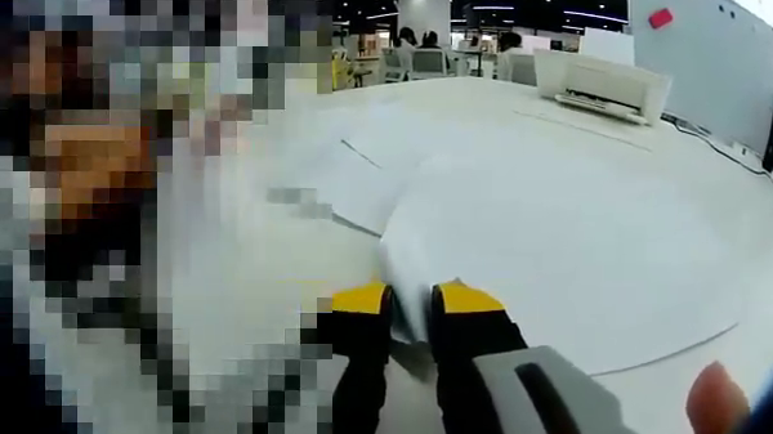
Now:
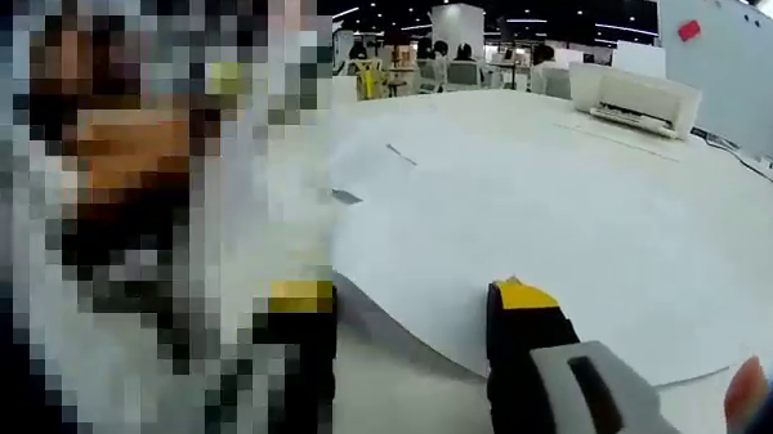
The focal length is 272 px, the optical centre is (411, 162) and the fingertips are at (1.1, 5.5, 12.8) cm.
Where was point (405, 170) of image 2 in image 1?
[362, 166]
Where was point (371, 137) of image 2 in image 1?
[329, 132]
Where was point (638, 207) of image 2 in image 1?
[604, 200]
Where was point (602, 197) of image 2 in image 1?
[566, 190]
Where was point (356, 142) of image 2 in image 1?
[313, 138]
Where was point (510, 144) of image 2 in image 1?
[473, 136]
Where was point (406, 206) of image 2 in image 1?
[361, 207]
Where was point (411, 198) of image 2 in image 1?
[367, 198]
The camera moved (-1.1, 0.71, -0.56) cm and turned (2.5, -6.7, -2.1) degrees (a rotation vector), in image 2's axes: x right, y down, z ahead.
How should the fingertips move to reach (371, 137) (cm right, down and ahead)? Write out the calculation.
In image 1: (329, 132)
Lens distortion: small
Corrected for the turn = (329, 132) rotated by (-2.5, 6.7, 2.1) degrees = (364, 142)
Disparity in x = 364 - 371 = -7 px, too small to triangulate
Depth by eye: about 37.2 cm
Right of the camera: about -5.4 cm
Down from the camera: about -3.6 cm
From the fingertips = (right, down, depth) - fingertips = (-5.4, -3.6, 37.2) - (1.1, 5.5, 12.8) = (-6.5, -9.1, 24.4) cm
Between the fingers? no
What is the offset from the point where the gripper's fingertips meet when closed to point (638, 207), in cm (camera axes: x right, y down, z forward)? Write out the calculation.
In image 1: (604, 200)
Lens distortion: too large to triangulate
Depth by eye: about 17.7 cm
Right of the camera: about 20.4 cm
Down from the camera: about 4.1 cm
From the fingertips = (right, down, depth) - fingertips = (20.4, 4.1, 17.7) - (1.1, 5.5, 12.8) = (19.3, -1.4, 4.9) cm
Between the fingers? no
